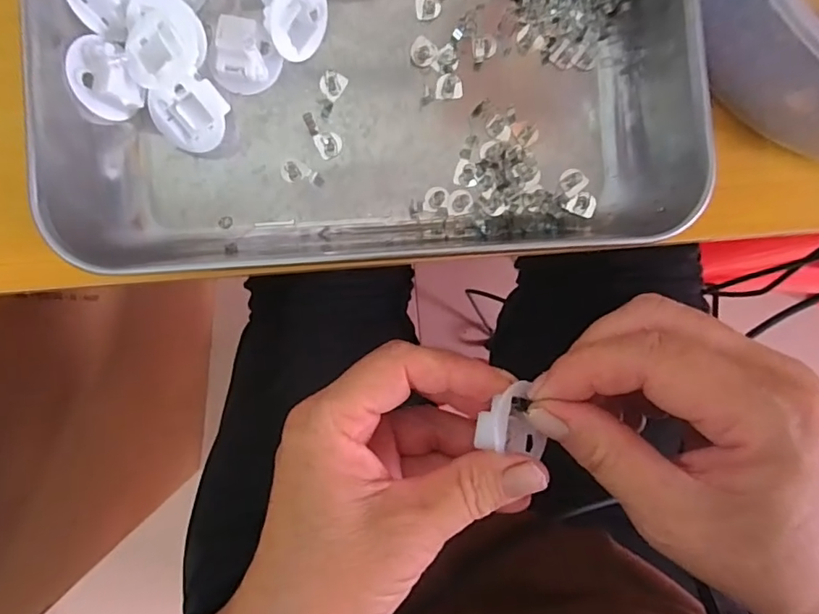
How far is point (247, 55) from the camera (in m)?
0.220
